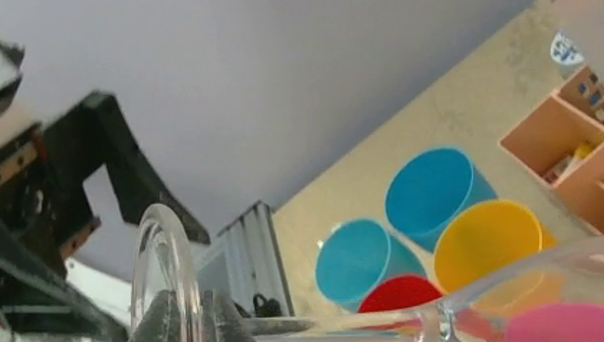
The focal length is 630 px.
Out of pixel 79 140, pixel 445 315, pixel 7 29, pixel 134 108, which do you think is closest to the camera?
pixel 445 315

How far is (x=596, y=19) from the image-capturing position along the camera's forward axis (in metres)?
0.474

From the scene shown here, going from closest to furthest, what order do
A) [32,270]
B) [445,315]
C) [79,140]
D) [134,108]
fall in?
[445,315] < [32,270] < [79,140] < [134,108]

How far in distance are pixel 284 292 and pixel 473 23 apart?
423 mm

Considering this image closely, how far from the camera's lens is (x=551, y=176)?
2.144ft

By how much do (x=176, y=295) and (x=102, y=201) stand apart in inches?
32.85

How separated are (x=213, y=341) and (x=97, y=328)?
26.8 centimetres

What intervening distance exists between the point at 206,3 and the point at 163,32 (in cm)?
6.4

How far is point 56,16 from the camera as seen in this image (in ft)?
2.428

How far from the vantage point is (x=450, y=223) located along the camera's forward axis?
50.9 centimetres

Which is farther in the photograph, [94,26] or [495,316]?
[94,26]

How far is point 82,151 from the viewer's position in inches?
16.01

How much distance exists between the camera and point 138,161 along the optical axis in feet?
1.371

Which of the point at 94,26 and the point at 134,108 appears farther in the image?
the point at 134,108

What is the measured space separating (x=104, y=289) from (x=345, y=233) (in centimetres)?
29.6

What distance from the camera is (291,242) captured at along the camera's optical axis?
89.9 centimetres

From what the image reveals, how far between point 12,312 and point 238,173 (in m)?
0.598

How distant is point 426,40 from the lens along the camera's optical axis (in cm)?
86.1

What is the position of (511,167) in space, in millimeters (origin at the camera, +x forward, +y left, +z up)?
(719, -220, 2)

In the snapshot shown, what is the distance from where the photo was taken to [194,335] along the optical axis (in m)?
0.108

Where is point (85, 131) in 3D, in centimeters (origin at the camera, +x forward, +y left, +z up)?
(40.6, 14.5, 2.7)

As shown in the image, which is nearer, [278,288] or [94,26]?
[94,26]

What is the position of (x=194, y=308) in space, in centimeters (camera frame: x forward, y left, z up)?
(12.1, 2.1, -2.7)
